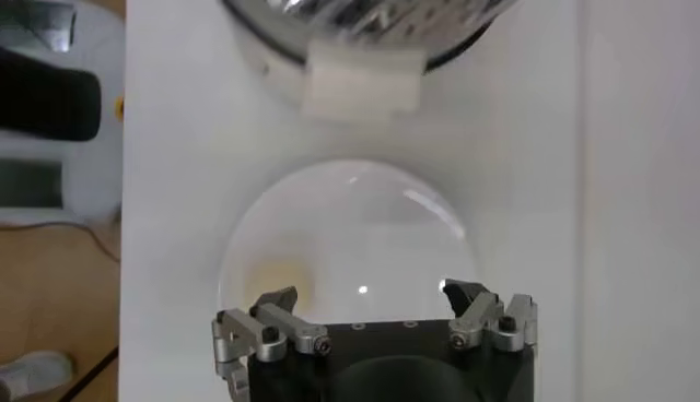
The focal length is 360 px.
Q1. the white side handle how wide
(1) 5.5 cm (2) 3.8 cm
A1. 1

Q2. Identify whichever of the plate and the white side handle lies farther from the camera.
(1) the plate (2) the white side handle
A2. 1

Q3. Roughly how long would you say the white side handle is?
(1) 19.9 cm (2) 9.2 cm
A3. 2

